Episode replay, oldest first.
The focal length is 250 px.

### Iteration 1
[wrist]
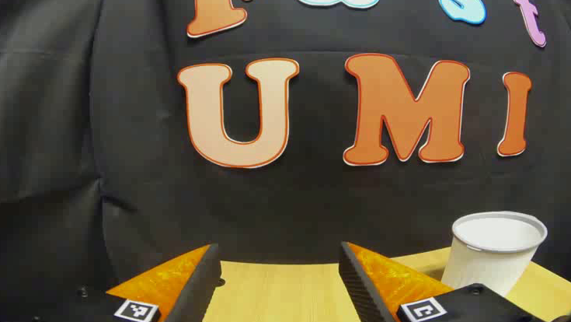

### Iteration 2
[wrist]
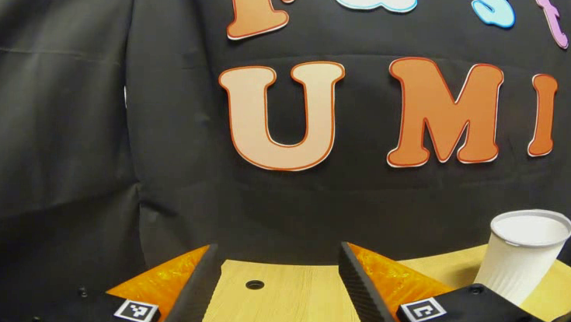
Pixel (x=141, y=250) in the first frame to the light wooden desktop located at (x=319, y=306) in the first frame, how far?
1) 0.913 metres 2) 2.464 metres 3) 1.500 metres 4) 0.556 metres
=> 4
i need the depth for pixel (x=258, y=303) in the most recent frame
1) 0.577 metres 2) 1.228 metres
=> 1
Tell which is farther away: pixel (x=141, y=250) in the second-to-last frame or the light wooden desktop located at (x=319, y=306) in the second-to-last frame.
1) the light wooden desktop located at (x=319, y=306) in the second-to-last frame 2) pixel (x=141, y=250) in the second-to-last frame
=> 2
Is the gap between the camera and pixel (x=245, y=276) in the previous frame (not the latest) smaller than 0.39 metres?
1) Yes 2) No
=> 2
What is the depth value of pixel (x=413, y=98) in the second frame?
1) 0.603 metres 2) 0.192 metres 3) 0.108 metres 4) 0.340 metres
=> 1
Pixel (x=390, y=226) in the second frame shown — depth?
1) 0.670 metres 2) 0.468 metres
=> 1
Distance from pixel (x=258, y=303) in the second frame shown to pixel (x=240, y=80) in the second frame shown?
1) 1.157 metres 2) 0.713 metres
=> 2
